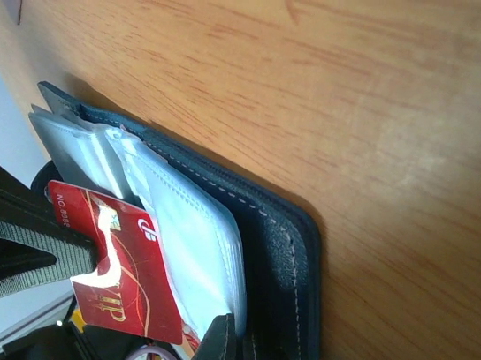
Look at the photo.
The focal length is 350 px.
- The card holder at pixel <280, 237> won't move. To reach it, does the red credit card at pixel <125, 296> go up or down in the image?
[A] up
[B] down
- [A] up
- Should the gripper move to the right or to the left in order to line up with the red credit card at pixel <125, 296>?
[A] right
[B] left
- [B] left
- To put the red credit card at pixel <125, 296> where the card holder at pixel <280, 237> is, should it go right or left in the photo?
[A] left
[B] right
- [B] right
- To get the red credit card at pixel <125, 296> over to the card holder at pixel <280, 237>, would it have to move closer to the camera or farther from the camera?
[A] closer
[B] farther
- [A] closer
